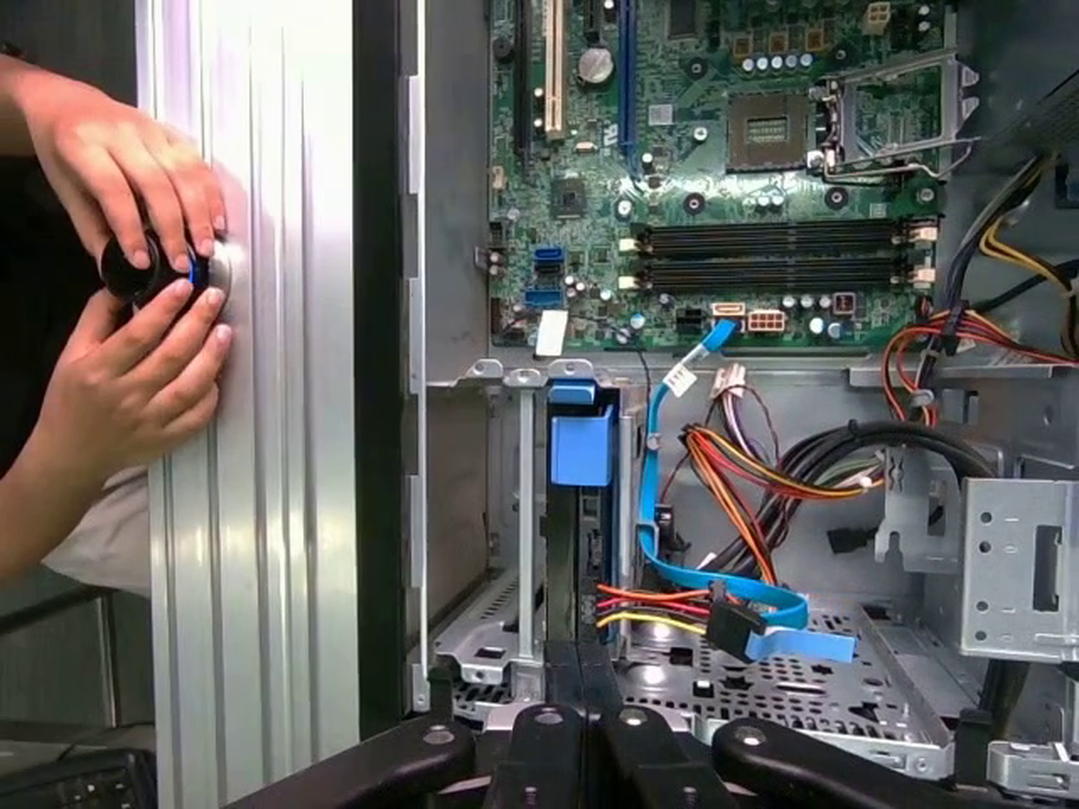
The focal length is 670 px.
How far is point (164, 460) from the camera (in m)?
0.48
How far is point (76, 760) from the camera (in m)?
0.64
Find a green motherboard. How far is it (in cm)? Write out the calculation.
Position in the image: (665, 203)
Endpoints: (491, 175), (934, 175)
Span in the image = 934 - 491 = 443 px
Real span ≈ 24.1 cm
Depth = focal length × real span / span in the image = 670 × 24.1 / 443 = 36.4 cm
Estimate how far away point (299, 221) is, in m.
0.45
